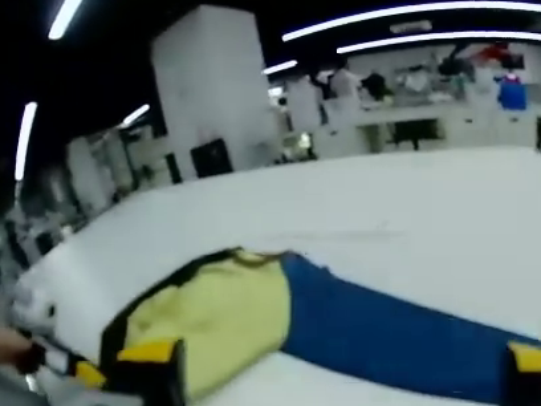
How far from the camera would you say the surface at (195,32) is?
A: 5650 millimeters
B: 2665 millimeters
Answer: B
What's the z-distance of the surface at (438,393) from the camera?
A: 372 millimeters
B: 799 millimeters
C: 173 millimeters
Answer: C
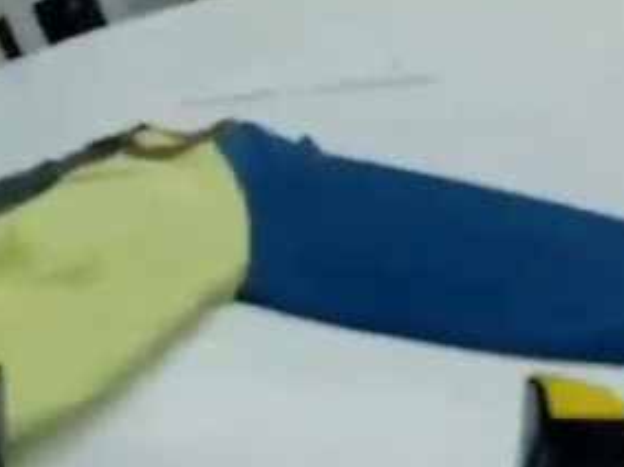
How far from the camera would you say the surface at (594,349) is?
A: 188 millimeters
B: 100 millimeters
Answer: A
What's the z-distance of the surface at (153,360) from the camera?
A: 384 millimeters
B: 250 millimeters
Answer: B
